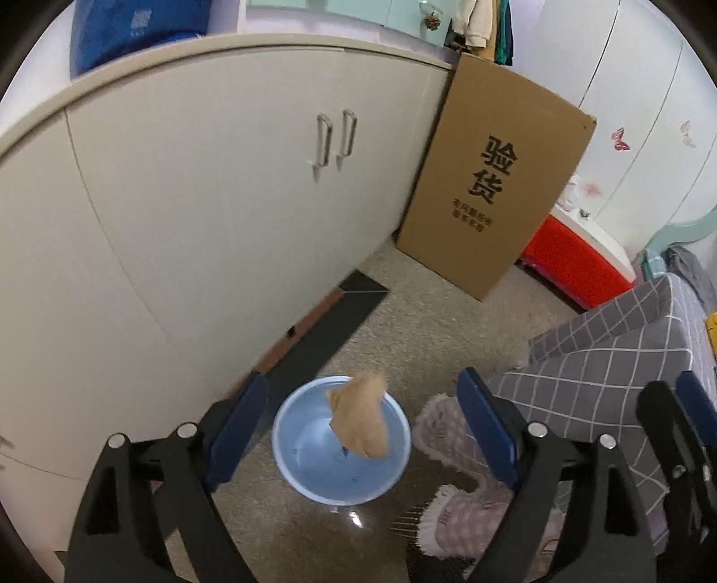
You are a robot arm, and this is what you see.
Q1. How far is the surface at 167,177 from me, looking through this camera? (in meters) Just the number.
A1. 0.223

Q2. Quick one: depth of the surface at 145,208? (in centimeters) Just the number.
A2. 21.9

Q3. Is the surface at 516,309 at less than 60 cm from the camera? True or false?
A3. False.

